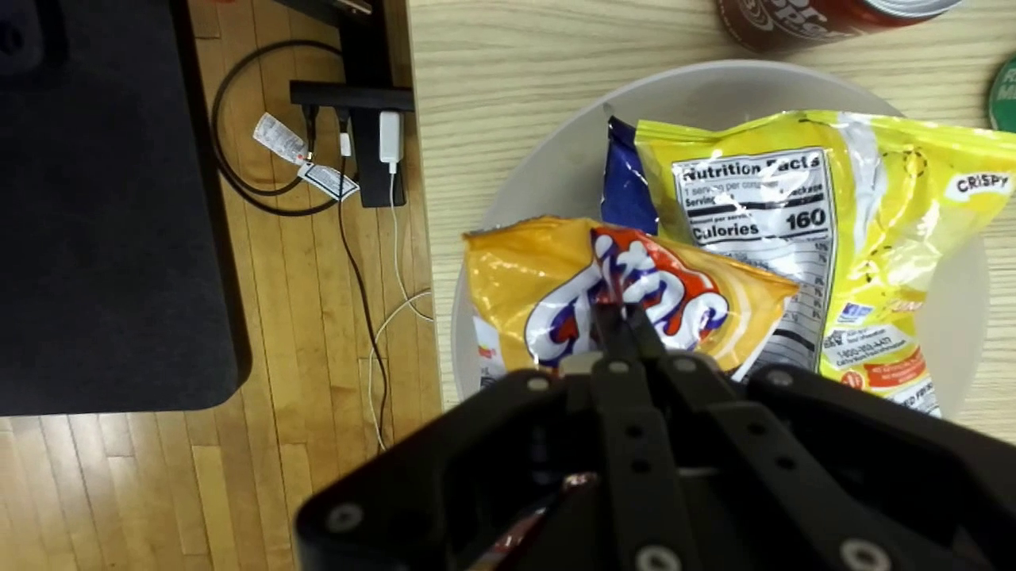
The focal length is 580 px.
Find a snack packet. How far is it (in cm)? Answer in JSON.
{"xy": [834, 197], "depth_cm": 18.1}
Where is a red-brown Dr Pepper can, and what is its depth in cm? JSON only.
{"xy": [774, 24], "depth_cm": 23.2}
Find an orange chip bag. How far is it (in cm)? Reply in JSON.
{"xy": [552, 266], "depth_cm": 17.1}
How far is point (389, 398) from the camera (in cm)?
123.6
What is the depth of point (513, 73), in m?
0.278
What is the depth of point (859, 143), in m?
0.181
